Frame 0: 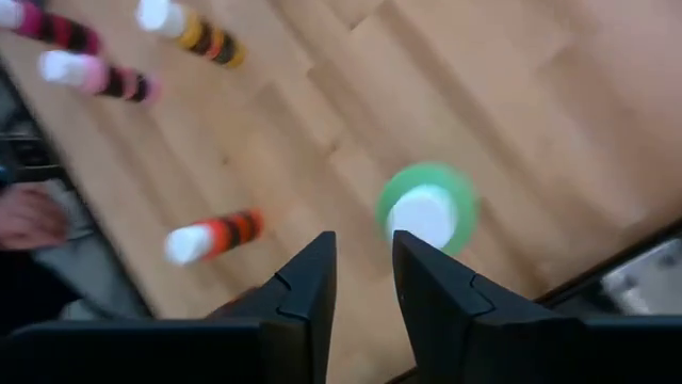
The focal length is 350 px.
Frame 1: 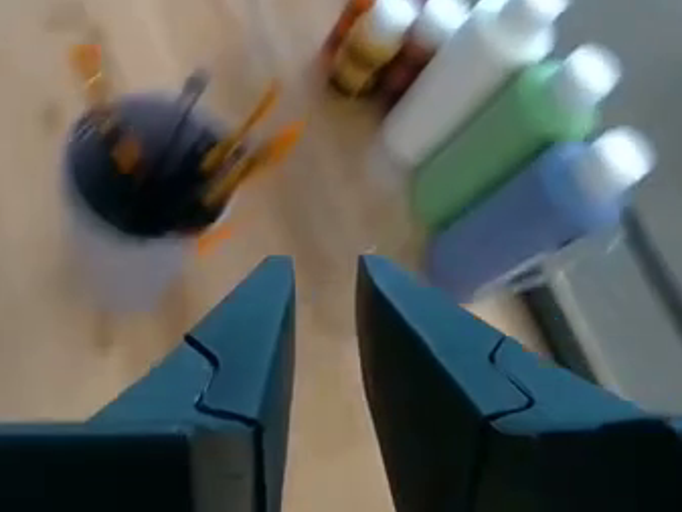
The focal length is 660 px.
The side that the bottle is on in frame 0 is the left.
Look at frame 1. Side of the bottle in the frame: right.
